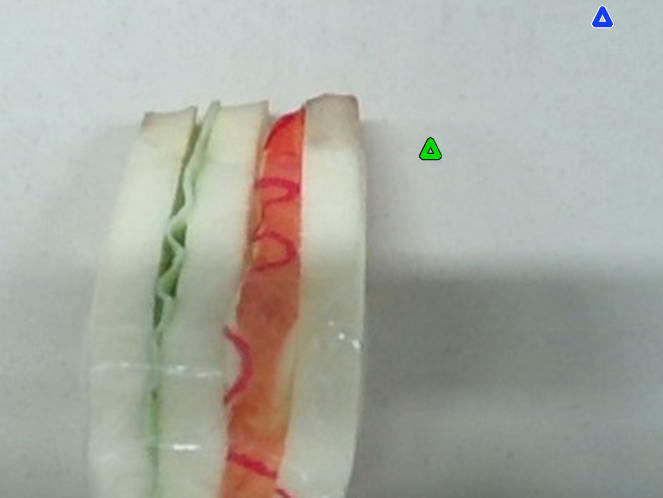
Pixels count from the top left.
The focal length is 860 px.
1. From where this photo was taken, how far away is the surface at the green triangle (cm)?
Around 20.1 cm
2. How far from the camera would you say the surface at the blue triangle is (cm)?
Around 20.1 cm
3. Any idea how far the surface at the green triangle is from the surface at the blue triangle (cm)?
Around 4.8 cm
